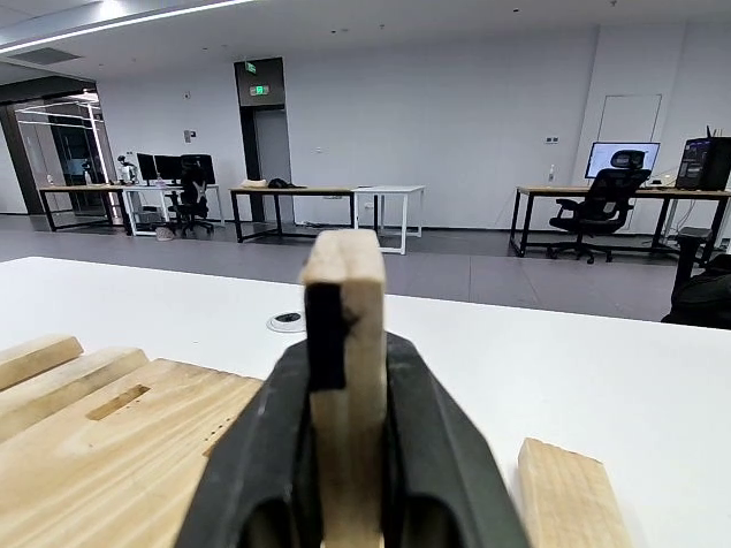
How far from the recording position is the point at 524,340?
350 mm

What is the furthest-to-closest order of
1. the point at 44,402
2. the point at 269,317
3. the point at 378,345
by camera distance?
1. the point at 269,317
2. the point at 44,402
3. the point at 378,345

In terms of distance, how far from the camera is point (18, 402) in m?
0.195

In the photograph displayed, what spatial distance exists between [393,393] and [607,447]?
22.7 centimetres

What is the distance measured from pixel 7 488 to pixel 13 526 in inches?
0.95

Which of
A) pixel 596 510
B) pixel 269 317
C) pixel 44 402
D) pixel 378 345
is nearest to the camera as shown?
pixel 378 345

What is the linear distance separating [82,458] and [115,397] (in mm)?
48

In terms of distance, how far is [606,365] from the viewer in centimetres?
30.5

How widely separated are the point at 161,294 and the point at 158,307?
0.052 metres

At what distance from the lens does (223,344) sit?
13.81 inches

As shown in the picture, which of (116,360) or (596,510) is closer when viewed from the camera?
(596,510)

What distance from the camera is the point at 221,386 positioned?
202mm

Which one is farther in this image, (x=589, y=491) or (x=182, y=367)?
(x=182, y=367)

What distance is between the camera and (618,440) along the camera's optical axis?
8.61 inches

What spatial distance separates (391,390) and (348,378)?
10 millimetres

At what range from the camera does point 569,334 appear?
1.179 feet

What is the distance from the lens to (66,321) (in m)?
0.412

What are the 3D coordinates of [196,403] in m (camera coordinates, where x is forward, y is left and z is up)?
(0.189, 0.094, -0.072)

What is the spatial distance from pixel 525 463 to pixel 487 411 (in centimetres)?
7.9

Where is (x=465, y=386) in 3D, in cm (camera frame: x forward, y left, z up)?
(27.9, -8.2, -9.2)

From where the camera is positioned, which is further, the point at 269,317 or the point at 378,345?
the point at 269,317

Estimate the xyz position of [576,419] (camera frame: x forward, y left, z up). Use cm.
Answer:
(24.0, -14.8, -10.2)

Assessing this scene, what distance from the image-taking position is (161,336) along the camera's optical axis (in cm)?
36.9
